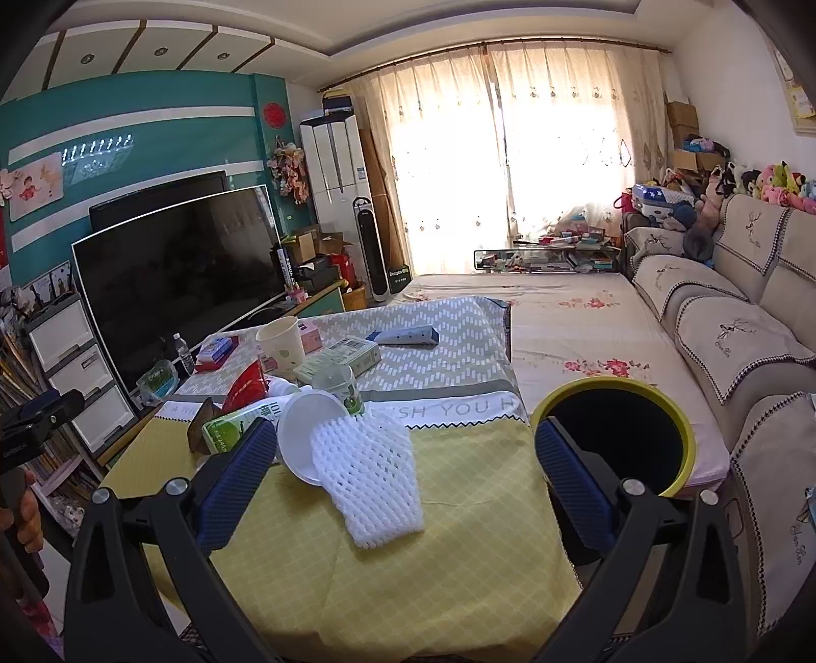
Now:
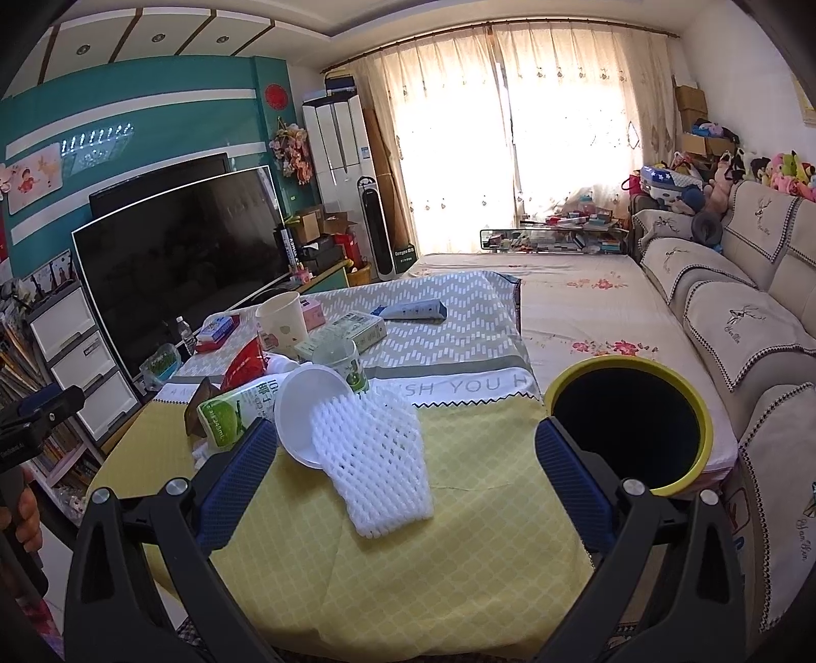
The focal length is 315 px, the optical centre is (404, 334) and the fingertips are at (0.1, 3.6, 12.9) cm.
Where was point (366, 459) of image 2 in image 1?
[363, 477]
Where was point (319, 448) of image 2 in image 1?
[319, 466]
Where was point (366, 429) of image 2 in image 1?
[363, 449]
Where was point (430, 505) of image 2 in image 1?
[421, 519]
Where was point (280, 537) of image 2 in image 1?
[282, 547]
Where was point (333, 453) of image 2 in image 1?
[332, 471]
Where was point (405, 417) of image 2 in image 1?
[399, 439]
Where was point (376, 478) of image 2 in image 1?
[372, 494]
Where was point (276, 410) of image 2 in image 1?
[279, 431]
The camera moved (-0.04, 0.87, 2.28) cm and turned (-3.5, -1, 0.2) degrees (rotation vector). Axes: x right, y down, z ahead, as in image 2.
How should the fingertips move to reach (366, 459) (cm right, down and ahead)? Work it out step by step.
Match in image 1: (363, 477)
Lens distortion: small
With the camera's turn undone = (363, 477) rotated by (3.5, 1, -0.2) degrees = (370, 454)
Shift in y = 454 - 459 = -5 px, too small to triangulate
Depth: about 24.2 cm
Right of the camera: about -3.1 cm
Down from the camera: about 10.3 cm
Offset = (right, down, depth) - fingertips = (-3.1, 10.3, 24.2) - (0.1, 3.6, 12.9) = (-3.2, 6.7, 11.3) cm
If I closed now, would that point be between the fingertips? no
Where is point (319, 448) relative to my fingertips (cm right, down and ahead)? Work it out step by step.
Match in image 1: (319, 466)
Lens distortion: small
With the camera's turn undone = (319, 466) rotated by (3.5, 1, -0.2) degrees = (327, 444)
Shift in x = 327 - 319 = 8 px, too small to triangulate
Depth: about 25.6 cm
Right of the camera: about -7.5 cm
Down from the camera: about 10.0 cm
Offset = (right, down, depth) - fingertips = (-7.5, 10.0, 25.6) - (0.1, 3.6, 12.9) = (-7.6, 6.4, 12.7) cm
If I closed now, would that point be between the fingertips? no
